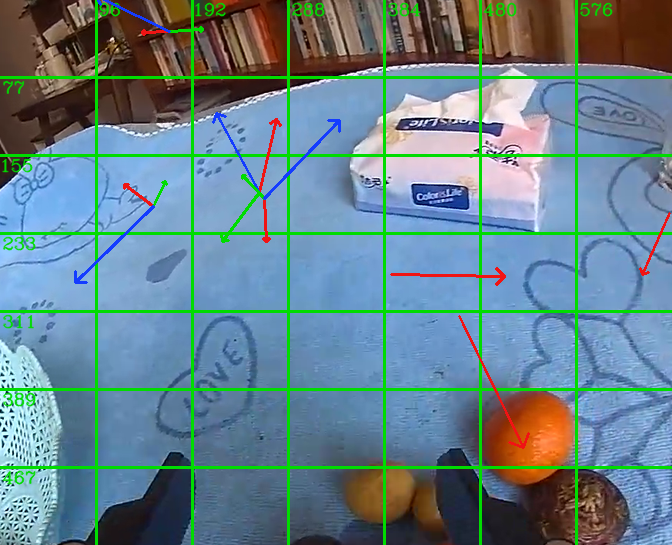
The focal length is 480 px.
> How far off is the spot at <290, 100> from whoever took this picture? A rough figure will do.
0.48 metres
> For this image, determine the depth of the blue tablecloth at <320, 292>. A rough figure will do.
0.29 metres
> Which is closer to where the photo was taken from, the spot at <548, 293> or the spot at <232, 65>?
The spot at <548, 293>
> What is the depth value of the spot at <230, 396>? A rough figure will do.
0.24 metres
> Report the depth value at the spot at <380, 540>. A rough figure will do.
0.17 metres
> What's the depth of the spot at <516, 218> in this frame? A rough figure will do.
0.28 metres
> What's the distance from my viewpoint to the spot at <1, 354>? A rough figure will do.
0.24 metres
